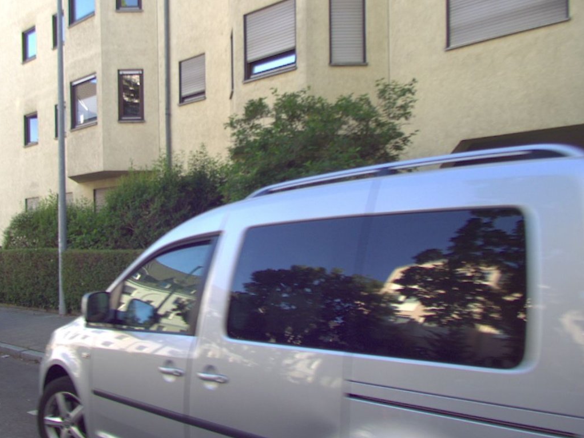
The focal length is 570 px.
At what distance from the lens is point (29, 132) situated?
706 inches

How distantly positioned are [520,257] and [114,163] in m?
13.0

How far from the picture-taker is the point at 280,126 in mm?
9196

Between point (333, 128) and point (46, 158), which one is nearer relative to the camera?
point (333, 128)

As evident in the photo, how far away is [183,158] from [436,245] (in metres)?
11.9

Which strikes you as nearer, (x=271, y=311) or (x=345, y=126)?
(x=271, y=311)

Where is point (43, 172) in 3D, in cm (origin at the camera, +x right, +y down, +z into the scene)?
(-784, -146, 1708)

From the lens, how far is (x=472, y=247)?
2.07m

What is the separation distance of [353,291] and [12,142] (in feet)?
61.3

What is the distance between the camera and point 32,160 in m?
17.5

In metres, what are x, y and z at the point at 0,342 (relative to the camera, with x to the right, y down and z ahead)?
(-4.71, 1.95, 8.52)

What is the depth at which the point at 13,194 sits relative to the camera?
1821 cm

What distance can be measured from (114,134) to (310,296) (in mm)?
12461

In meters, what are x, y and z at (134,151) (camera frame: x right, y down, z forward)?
(-3.92, -1.65, 13.89)

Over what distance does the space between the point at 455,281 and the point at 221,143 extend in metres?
11.1

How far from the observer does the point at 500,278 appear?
204cm

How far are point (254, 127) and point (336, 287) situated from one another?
6605 mm

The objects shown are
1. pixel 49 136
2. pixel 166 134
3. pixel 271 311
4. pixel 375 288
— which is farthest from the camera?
pixel 49 136

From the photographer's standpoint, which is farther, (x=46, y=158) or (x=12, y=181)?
(x=12, y=181)

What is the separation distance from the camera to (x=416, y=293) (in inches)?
85.3

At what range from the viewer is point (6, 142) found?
18.5 m

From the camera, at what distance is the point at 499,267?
200cm

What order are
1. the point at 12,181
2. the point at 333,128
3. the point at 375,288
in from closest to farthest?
the point at 375,288
the point at 333,128
the point at 12,181
